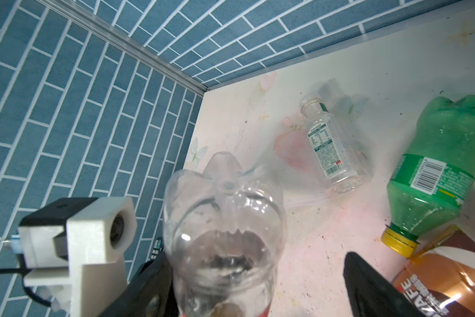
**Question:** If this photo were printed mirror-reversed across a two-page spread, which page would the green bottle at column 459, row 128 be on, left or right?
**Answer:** left

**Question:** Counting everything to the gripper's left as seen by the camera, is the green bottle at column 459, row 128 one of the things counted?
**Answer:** no

